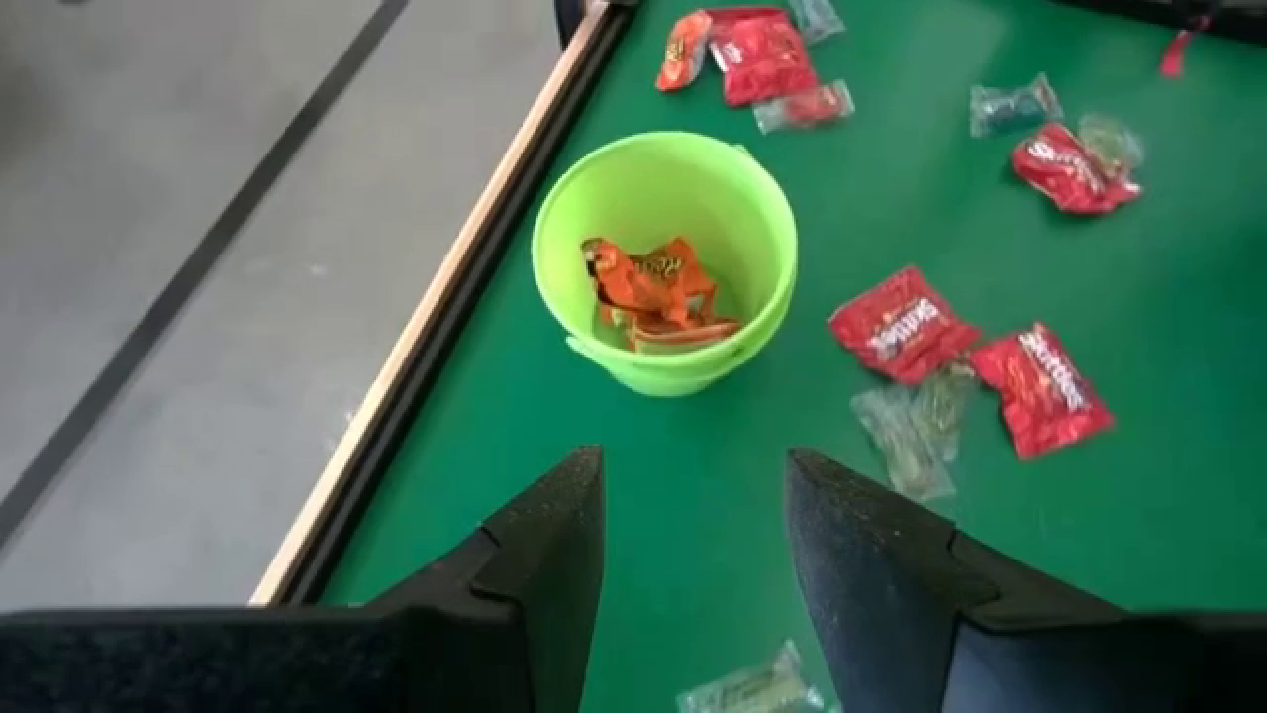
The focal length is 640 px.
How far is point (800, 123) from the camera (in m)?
0.52
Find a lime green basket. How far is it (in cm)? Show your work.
Position in the image: (666, 185)
Endpoints: (604, 147), (733, 367)
Size in the image = √((733 − 604)² + (367 − 147)²) = 255 px
True size ≈ 15.3 cm
Depth = focal length × true size / size in the image = 640 × 15.3 / 255 = 38.4 cm
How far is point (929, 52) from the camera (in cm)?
53.7
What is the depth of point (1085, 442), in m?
0.41
